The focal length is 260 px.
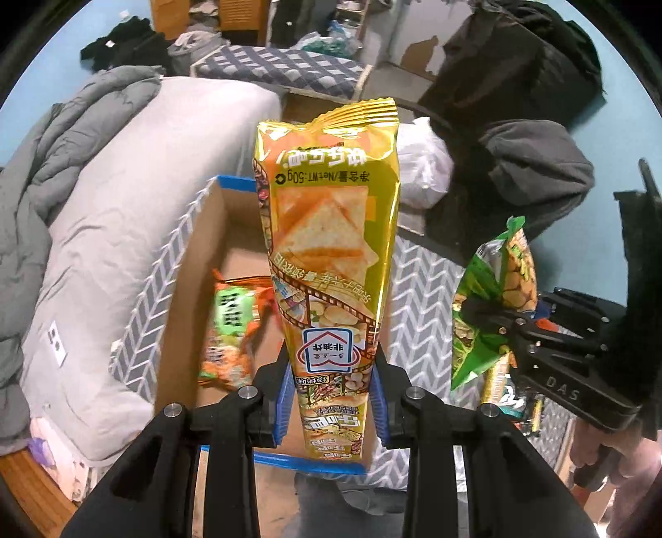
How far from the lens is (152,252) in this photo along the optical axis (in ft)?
1.922

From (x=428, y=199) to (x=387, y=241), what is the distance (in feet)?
2.092

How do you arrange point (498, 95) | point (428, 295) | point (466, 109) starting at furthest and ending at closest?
1. point (466, 109)
2. point (498, 95)
3. point (428, 295)

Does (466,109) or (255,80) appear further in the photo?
(255,80)

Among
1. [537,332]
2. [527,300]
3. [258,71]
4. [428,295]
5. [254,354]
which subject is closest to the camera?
[537,332]

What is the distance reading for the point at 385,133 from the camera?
66 millimetres

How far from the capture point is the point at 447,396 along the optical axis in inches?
13.21

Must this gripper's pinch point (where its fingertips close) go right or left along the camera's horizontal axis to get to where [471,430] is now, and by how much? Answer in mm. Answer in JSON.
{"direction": "right", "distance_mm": 47}

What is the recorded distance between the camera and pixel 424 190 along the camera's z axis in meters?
0.599

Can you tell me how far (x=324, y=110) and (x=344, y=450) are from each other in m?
1.567

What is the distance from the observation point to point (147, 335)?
0.289 meters

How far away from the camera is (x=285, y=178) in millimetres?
65

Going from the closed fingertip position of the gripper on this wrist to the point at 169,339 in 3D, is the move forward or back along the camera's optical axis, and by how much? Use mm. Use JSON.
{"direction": "forward", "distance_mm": 84}

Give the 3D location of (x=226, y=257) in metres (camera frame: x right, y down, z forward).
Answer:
(-0.151, -0.033, 0.348)

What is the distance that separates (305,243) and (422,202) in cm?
64.1

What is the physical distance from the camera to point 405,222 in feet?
2.090

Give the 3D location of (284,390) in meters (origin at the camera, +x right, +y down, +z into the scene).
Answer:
(-0.016, 0.040, 0.085)

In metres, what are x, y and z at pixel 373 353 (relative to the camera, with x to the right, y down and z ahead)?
(0.017, 0.029, 0.096)

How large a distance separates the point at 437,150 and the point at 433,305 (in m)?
0.460

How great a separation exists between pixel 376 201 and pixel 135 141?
1.120 meters

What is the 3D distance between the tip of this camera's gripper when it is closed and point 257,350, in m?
0.218

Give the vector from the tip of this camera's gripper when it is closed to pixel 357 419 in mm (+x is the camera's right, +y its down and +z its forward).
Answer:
(14, 37, -14)

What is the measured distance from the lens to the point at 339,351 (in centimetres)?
9.3

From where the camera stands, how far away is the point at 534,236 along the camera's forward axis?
50.0 cm

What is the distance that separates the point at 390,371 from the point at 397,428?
2.9cm

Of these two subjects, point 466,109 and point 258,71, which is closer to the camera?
point 466,109

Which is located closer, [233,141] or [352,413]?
[352,413]
